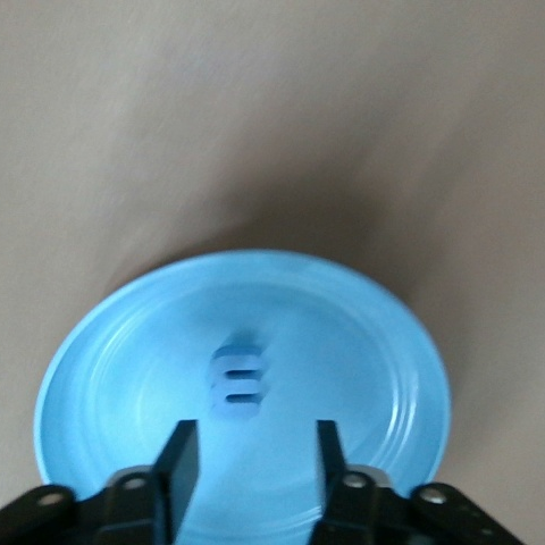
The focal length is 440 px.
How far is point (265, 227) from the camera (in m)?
0.201
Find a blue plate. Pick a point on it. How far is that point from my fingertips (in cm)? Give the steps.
Where the fingertips would meet: at (256, 443), depth ≈ 16.4 cm
Blue plate: at (256, 343), depth ≈ 21.2 cm
Forward = object depth - fingertip depth = 21.2 - 16.4 = 4.8 cm
Right of the fingertips ≈ -0.3 cm
Down from the fingertips ≈ -3.1 cm
Total distance = √(forward² + right² + down²) = √(4.8² + (-0.3)² + (-3.1)²) = 5.7 cm
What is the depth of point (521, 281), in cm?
22.7
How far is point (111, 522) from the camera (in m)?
0.094
